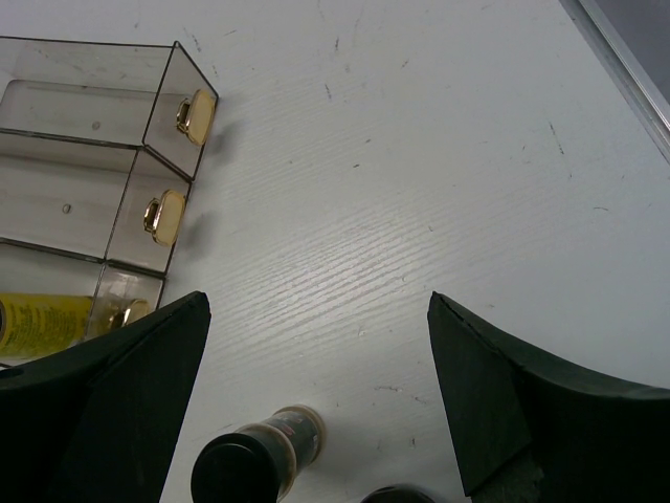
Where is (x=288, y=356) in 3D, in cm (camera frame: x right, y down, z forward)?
(-3.3, 7.0, 28.9)

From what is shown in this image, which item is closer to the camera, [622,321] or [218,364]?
[622,321]

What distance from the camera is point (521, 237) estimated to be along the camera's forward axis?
277 millimetres

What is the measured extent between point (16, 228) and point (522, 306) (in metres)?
0.413

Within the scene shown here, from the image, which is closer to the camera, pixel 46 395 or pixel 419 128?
pixel 46 395

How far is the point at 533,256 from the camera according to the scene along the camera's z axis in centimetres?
27.3

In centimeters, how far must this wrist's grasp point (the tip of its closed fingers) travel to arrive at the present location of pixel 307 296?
14.7

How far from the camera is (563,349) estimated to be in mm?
258

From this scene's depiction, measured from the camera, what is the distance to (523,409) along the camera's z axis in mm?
77

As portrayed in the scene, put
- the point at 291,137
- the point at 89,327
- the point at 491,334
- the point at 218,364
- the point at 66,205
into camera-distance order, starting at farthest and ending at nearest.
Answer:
the point at 66,205, the point at 291,137, the point at 218,364, the point at 89,327, the point at 491,334

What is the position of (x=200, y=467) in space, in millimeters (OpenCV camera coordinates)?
(-60, 94, 181)

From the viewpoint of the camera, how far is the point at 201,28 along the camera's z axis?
36.2 centimetres

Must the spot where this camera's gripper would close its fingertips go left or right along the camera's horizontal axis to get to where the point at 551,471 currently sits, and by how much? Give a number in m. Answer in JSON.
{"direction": "right", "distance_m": 0.043}

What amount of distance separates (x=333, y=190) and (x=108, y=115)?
8.64 inches

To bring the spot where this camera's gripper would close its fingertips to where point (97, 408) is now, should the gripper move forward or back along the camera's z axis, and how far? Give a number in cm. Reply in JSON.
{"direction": "back", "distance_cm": 7.0}

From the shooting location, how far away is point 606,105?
0.284 metres

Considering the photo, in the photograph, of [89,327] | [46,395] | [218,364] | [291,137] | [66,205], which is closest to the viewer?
[46,395]

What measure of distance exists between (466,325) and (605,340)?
0.654 feet

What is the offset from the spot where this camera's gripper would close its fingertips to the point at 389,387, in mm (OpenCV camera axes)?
(42, 70, 124)

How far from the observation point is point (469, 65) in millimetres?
310

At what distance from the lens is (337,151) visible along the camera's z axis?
1.031ft

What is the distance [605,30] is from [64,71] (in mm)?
438

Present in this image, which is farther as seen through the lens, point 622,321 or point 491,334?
point 622,321

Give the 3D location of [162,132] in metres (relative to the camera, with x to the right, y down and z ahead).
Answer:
(-0.120, -0.087, 0.282)

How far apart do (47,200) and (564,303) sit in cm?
41.6

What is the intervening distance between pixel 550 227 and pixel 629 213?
2.00 inches

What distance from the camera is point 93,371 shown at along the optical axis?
0.257ft
